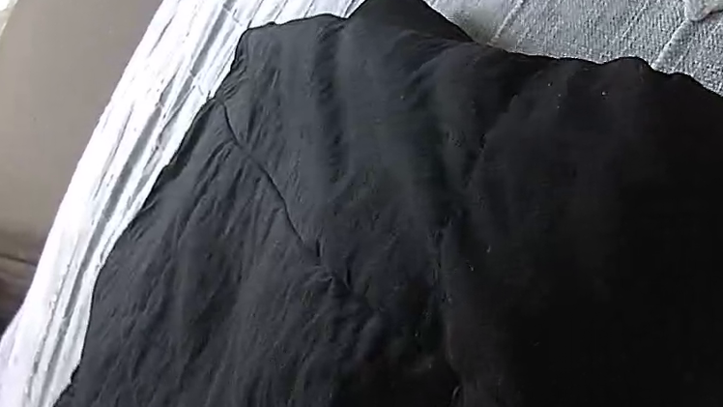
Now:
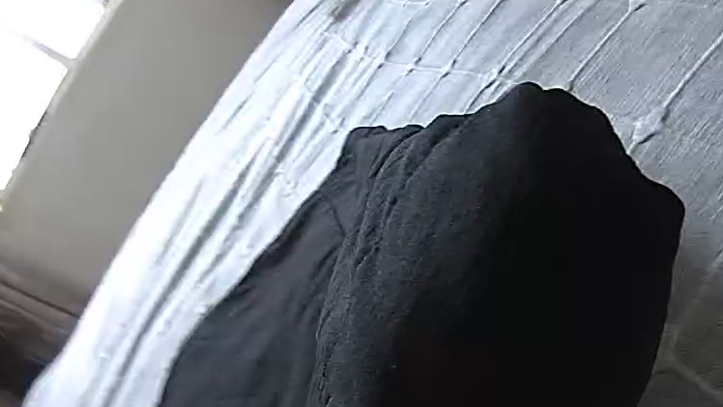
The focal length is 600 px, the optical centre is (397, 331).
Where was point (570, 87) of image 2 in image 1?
out of view
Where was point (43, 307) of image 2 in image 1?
[2, 261]
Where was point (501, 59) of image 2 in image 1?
out of view
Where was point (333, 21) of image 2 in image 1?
out of view
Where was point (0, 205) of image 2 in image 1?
out of view
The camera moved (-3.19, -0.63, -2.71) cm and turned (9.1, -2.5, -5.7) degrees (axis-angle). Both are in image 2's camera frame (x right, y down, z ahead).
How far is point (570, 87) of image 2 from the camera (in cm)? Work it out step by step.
Match in image 1: out of view, so can't triangulate
Estimated depth ≈ 26.2 cm
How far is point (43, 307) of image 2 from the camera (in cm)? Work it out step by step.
Match in image 1: (2, 261)
Lens distortion: too large to triangulate
Estimated depth ≈ 204.8 cm
